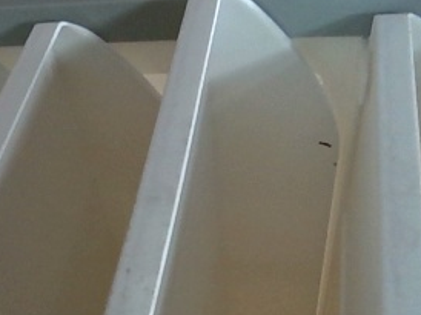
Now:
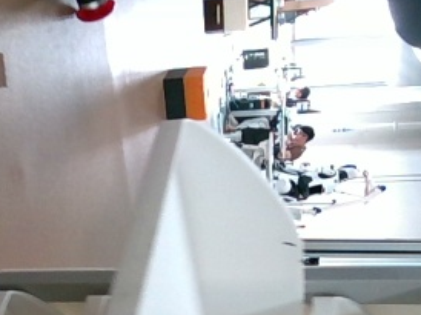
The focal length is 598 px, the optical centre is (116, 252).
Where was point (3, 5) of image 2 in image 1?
out of view
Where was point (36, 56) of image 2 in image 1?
out of view
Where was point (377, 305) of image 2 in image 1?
out of view
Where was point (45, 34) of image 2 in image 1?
out of view
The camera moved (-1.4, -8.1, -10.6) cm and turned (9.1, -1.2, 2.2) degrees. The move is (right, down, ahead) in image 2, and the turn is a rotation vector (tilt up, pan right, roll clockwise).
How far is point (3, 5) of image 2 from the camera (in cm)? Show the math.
Same point in image 1: out of view, so can't triangulate
Estimated depth ~ 42.9 cm
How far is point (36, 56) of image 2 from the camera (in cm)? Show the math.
Same point in image 1: out of view, so can't triangulate
Estimated depth ~ 48.1 cm
